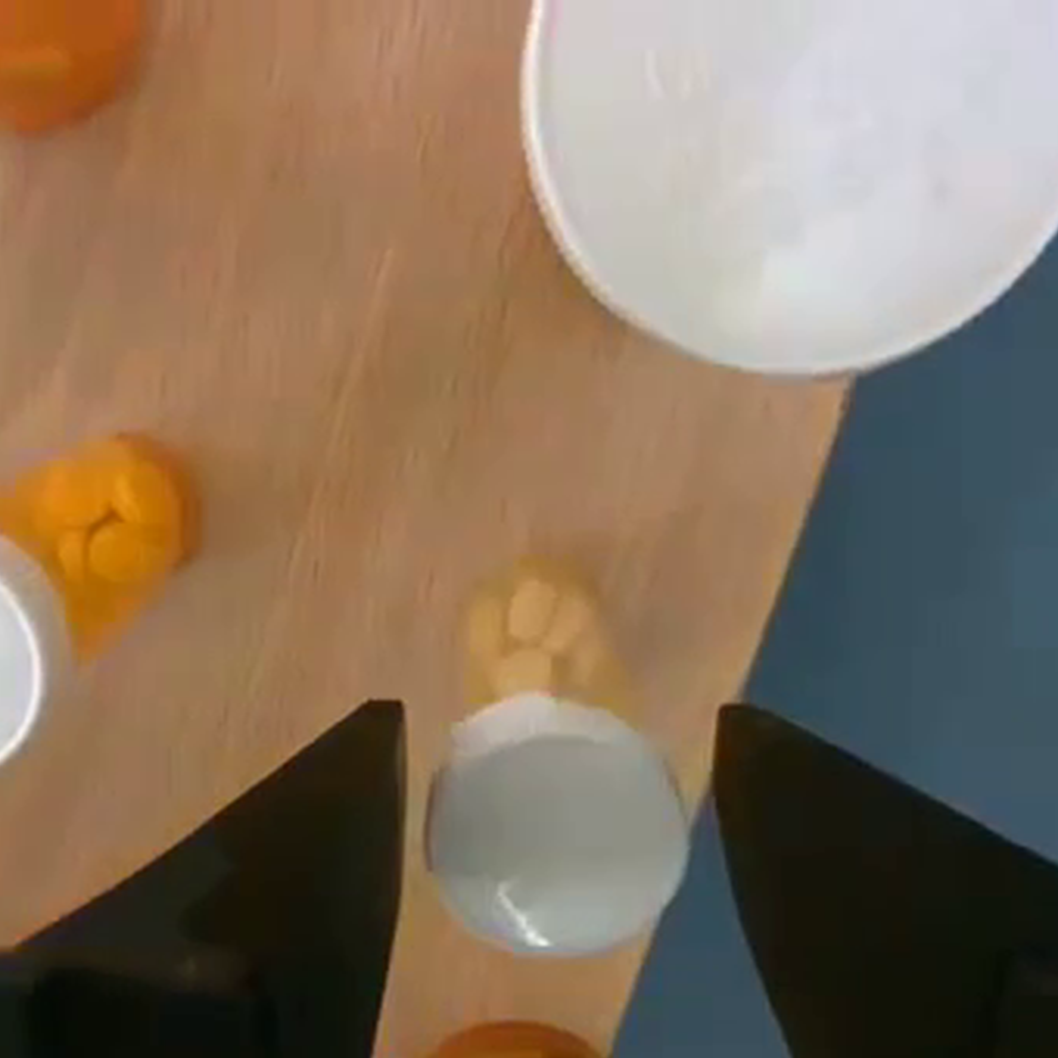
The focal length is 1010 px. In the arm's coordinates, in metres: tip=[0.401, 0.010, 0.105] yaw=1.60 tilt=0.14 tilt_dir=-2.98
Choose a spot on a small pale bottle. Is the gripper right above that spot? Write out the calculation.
Small pale bottle: at (552, 823)
Going straight down, the gripper lands at: (566, 744)
Gap right in the picture ≈ -0.002 m
Gap up in the picture ≈ -0.003 m
Picture right, in the arm's axes = (cos(yaw), sin(yaw)) = (cos(1.60), sin(1.60)) = (-0.029, 1.000)
Picture up, in the arm's axes = (-sin(yaw), cos(yaw)) = (-1.000, -0.029)
Move = gap right × picture right + gap up × picture up = -0.002 × (-0.029, 1.000) + (-0.003) × (-1.000, -0.029) = (0.003, -0.002) m
New position = tip + move = (0.401, 0.010) + (0.003, -0.002) = (0.404, 0.008) m
Distance to move = √(0.003² + (-0.002)²) = 0.004 m
Lined up (within 0.02 m)? 0.004 < 0.02, so yes
